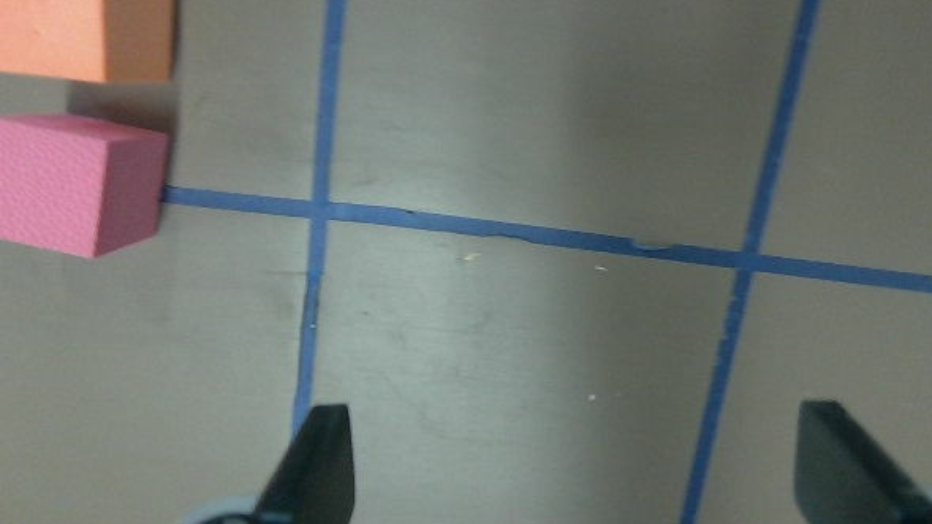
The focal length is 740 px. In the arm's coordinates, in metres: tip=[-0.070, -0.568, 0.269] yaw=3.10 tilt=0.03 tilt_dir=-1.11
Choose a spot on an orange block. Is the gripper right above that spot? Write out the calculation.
Orange block: at (86, 5)
Spot straight below the gripper: (557, 227)
Gap right in the picture: about -0.213 m
Gap up in the picture: about 0.115 m
Picture right, in the arm's axes = (cos(yaw), sin(yaw)) = (cos(3.10), sin(3.10)) = (-0.999, 0.042)
Picture up, in the arm's axes = (-sin(yaw), cos(yaw)) = (-0.042, -0.999)
Move = gap right * picture right + gap up * picture up = -0.213 * (-0.999, 0.042) + 0.115 * (-0.042, -0.999) = (0.208, -0.124) m
Goal = tip + move = (-0.070, -0.568) + (0.208, -0.124) = (0.138, -0.692) m
Length of the move = sqrt(0.208^2 + (-0.124)^2) = 0.242 m
Lined up (within 0.02 m)? 0.242 >= 0.02, so no
